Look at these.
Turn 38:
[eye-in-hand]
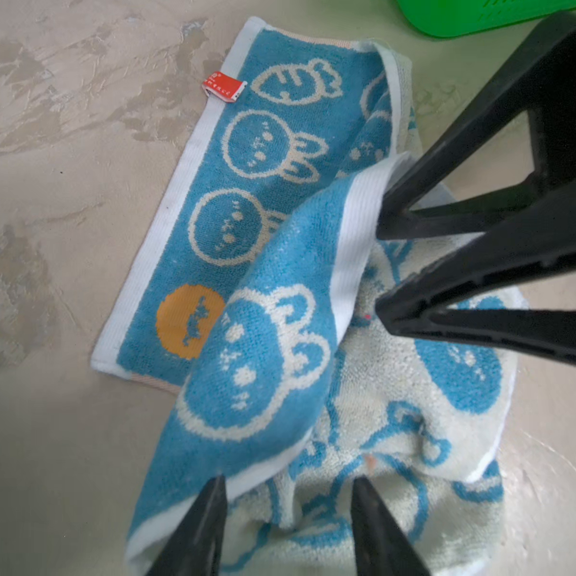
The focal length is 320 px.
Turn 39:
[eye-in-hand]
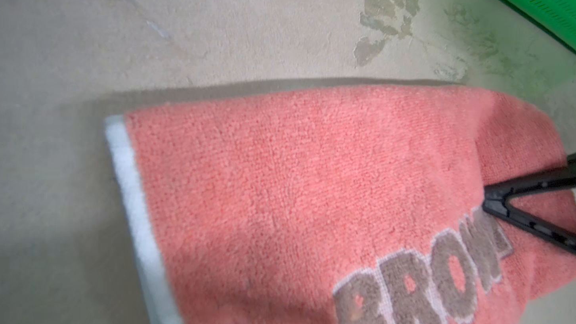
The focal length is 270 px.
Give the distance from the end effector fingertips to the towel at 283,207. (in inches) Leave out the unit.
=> 1.6
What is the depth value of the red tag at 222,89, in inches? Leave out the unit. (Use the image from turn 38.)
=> 8.7
